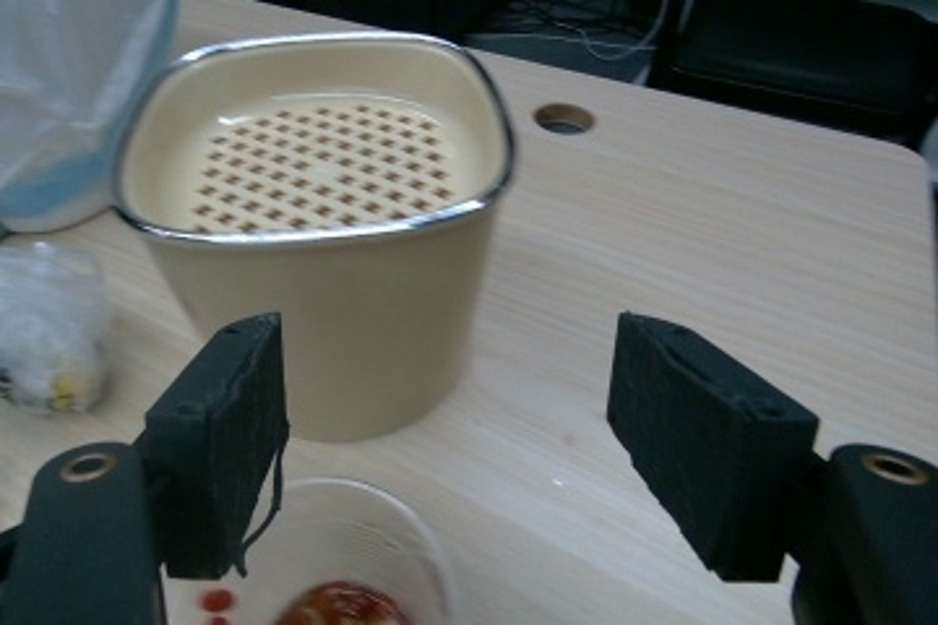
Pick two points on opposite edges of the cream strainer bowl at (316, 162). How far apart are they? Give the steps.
Physical span ≈ 13.9 cm
Edges: (115, 175), (480, 265)
Span in pixels = √((480 − 115)² + (265 − 175)²) = 376 px
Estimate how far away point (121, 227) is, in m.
0.372
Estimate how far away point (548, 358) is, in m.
0.295
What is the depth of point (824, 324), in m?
0.307
